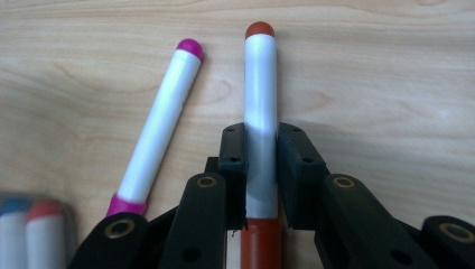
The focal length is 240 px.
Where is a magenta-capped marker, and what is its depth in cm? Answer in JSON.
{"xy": [163, 118], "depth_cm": 12.3}
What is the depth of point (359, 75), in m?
0.114
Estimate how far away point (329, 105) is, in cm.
11.5
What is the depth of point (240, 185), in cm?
7.6
